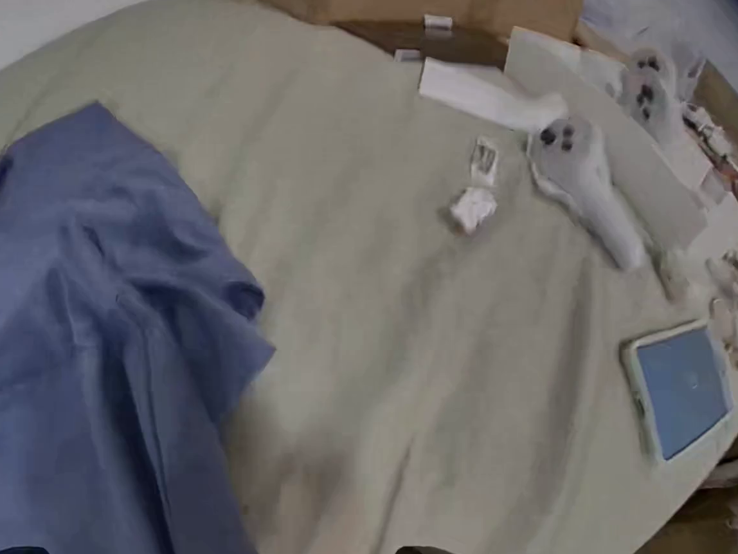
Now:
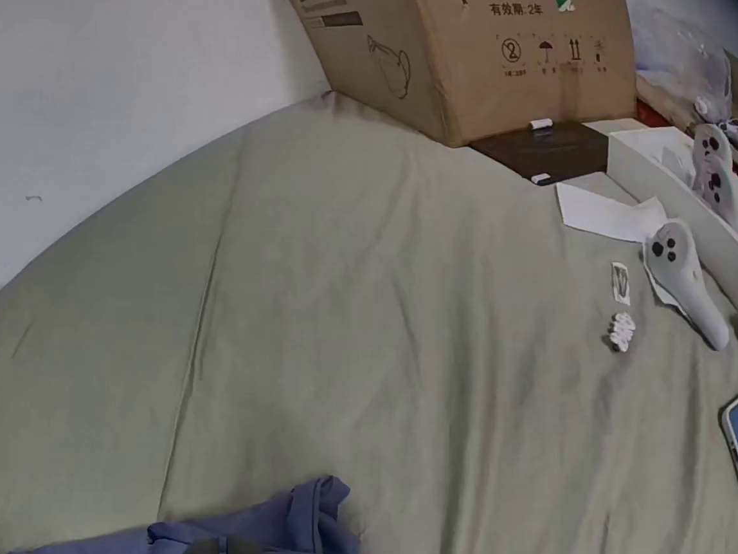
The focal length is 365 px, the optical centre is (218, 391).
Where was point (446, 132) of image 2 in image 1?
[311, 10]
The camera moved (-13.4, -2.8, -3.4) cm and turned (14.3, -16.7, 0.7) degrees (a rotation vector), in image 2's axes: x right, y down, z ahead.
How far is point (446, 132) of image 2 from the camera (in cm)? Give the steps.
Same point in image 1: (311, 10)
Lens distortion: too large to triangulate
Depth ~ 38.7 cm
